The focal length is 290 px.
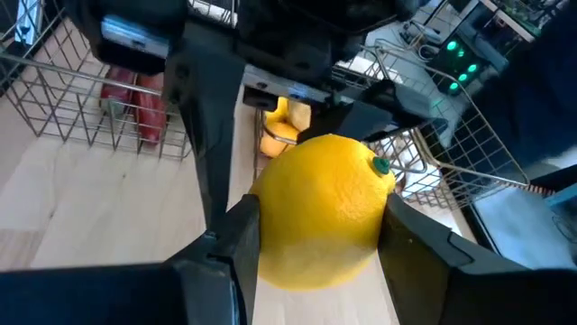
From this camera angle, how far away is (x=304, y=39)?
0.14 m

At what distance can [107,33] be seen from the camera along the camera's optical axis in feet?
0.41

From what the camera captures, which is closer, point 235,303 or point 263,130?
point 235,303

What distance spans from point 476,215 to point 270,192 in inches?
22.32

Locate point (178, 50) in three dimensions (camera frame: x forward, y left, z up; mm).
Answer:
(121, 46, 46)

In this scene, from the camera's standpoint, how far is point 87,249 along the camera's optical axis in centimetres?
27.0

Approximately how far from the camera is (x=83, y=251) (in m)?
0.27

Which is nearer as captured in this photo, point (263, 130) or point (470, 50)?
point (263, 130)

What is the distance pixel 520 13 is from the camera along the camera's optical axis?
2.93 metres

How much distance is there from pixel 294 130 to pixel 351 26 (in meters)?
0.28

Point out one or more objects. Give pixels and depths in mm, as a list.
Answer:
- smooth yellow lemon [321,212]: 89 mm

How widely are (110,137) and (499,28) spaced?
3.93 meters

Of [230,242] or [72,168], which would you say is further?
[72,168]

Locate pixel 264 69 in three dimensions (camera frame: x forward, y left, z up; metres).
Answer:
(0.148, 0.012, 0.046)

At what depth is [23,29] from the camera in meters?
0.38

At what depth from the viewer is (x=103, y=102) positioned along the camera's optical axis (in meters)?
0.37

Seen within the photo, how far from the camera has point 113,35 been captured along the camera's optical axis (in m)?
0.13

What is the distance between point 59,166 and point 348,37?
1.059ft
